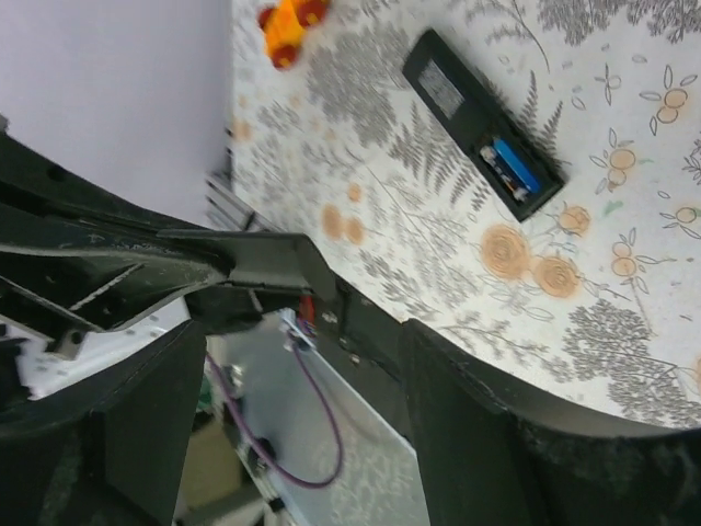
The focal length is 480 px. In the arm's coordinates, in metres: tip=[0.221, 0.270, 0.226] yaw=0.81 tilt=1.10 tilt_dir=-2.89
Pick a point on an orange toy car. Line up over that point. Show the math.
Orange toy car: pixel (284, 21)
Spot straight below the gripper: (654, 219)
Gap right in the image ≈ -0.353 m
Gap up in the image ≈ 0.124 m
Image right, in the arm's axes = (cos(yaw), sin(yaw)) = (cos(0.81), sin(0.81)) = (0.689, 0.724)
Image up, in the arm's axes = (-sin(yaw), cos(yaw)) = (-0.724, 0.689)
Move = gap right * image right + gap up * image up = -0.353 * (0.689, 0.724) + 0.124 * (-0.724, 0.689) = (-0.333, -0.170) m
Target = tip + move = (0.221, 0.270) + (-0.333, -0.170) = (-0.112, 0.100) m
Distance to move = sqrt((-0.333)^2 + (-0.170)^2) = 0.374 m
Lined up before the move (within 0.02 m)? 0.374 >= 0.02, so no
